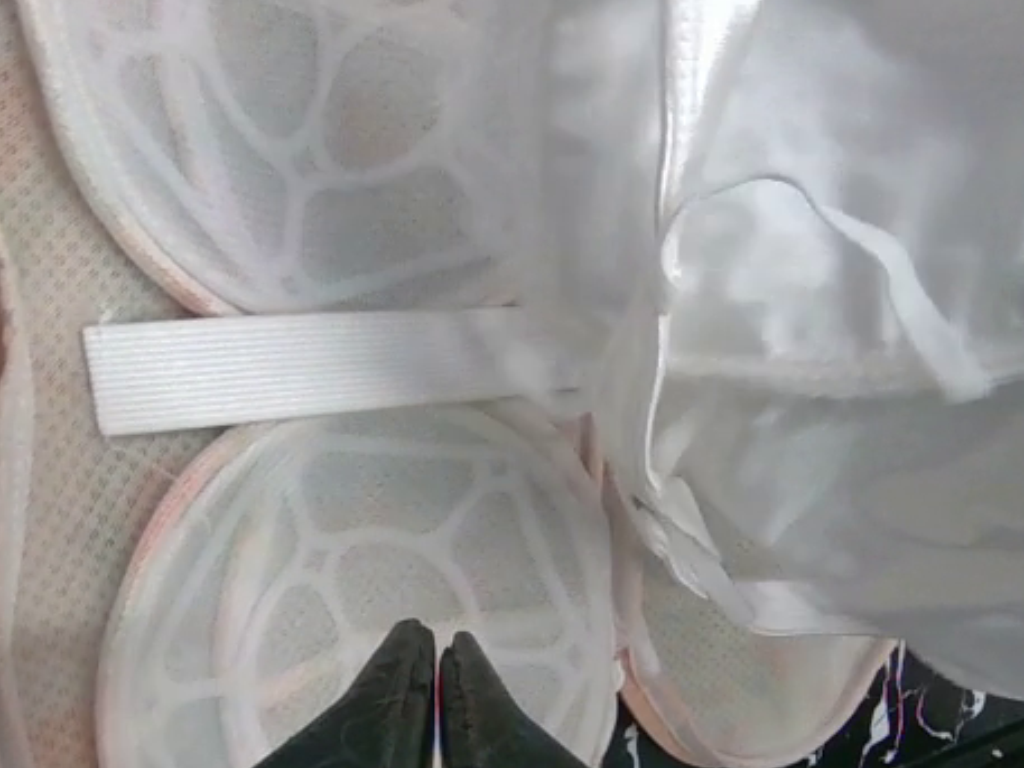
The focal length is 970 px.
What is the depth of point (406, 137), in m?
0.241
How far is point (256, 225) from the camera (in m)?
0.216
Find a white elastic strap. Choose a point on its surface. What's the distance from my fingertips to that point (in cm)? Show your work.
Where the fingertips would meet: pixel (433, 644), depth ~ 14.9 cm
White elastic strap: pixel (198, 372), depth ~ 20.5 cm
Ahead = object depth - fingertip depth = 20.5 - 14.9 = 5.6 cm
Right of the fingertips ~ -5.0 cm
Down from the fingertips ~ -5.1 cm
Straight-line distance = sqrt(ahead**2 + right**2 + down**2) = sqrt(5.6**2 + (-5.0)**2 + (-5.1)**2) = 9.1 cm
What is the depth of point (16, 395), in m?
0.187
